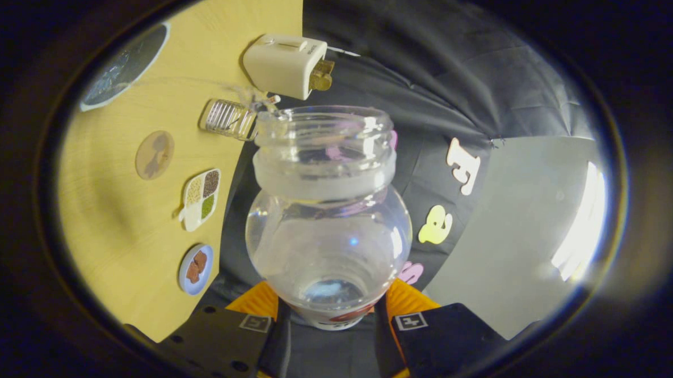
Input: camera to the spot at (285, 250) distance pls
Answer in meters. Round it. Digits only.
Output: 0.07
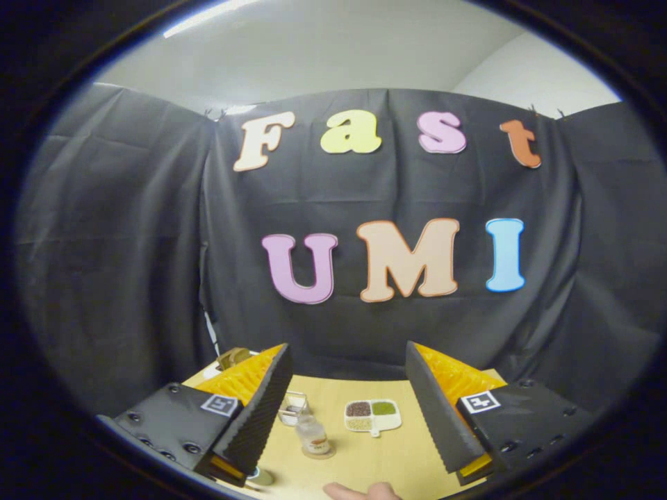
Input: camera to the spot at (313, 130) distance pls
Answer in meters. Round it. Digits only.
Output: 0.84
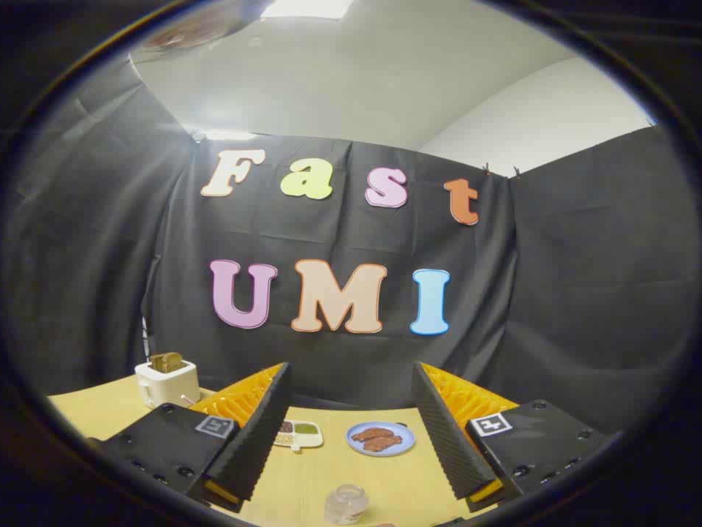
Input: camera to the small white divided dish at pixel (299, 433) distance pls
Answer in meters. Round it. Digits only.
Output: 0.48
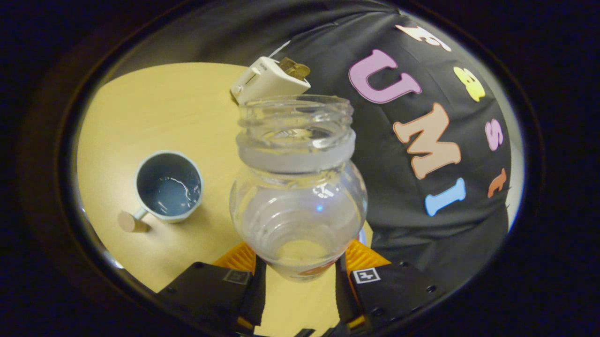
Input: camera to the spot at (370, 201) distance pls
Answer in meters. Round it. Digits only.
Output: 0.79
